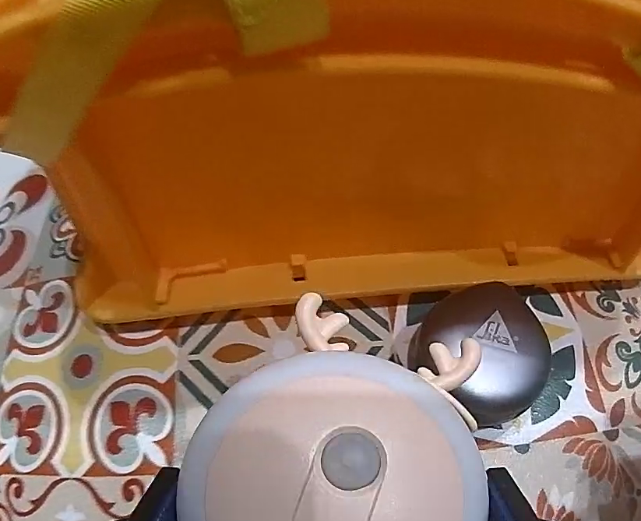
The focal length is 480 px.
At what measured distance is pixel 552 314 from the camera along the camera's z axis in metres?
0.207

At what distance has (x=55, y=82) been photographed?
0.320 feet

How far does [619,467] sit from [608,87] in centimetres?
15.1

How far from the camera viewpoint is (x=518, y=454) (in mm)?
166

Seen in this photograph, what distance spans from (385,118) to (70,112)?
0.285 ft

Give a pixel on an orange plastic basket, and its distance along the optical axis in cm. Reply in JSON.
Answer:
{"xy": [339, 135], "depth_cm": 14.3}

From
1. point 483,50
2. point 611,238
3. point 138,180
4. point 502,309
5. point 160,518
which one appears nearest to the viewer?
point 160,518

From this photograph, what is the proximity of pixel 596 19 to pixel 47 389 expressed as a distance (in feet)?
0.802

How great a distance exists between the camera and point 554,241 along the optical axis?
207 millimetres

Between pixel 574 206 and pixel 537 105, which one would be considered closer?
pixel 537 105

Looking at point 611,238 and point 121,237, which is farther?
point 611,238

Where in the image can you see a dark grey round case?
[491,361]

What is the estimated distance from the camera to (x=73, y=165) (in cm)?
13.2

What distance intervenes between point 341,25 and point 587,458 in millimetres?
182

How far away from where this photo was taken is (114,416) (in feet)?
0.582

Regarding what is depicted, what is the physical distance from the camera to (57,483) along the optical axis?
15.8 centimetres

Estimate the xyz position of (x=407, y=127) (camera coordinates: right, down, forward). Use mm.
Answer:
(26, -41, 142)

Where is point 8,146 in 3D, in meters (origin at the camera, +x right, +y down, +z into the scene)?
(-0.088, -0.037, 0.115)

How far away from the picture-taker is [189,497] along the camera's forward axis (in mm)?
89
